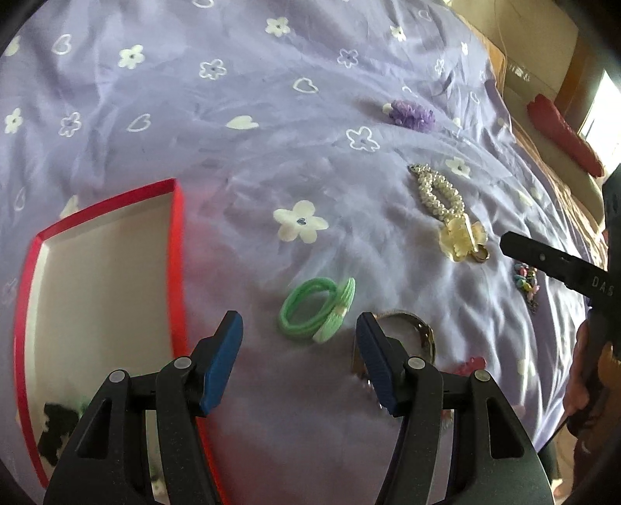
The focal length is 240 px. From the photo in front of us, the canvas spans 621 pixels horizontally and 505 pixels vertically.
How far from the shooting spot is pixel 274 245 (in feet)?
0.595

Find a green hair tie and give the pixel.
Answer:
[316,307]

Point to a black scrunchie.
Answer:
(54, 424)

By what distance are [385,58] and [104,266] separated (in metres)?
0.553

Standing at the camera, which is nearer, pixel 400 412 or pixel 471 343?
pixel 400 412

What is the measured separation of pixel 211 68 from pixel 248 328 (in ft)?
1.218

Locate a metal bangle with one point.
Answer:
[422, 332]

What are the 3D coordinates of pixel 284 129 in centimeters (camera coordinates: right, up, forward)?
(-1.7, 14.2, 24.5)

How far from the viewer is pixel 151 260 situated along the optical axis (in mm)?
167

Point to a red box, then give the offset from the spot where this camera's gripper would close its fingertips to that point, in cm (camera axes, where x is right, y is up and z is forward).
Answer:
(177,249), offset (-8.9, 3.9, 2.9)

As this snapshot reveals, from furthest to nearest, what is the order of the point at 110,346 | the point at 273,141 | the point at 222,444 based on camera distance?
the point at 273,141, the point at 110,346, the point at 222,444

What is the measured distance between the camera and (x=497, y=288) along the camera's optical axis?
0.173 m

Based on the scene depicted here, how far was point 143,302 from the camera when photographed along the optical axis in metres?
0.152

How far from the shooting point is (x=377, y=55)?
1.065ft

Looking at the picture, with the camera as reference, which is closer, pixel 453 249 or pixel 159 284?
pixel 159 284

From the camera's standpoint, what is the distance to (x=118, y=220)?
18.2 cm

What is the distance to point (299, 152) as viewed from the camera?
0.229m

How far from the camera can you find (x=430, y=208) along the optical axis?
211mm

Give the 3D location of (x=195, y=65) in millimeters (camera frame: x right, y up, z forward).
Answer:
(-161, 294, 256)

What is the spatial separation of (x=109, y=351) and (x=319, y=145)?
27.7 cm

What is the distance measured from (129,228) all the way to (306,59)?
381 millimetres
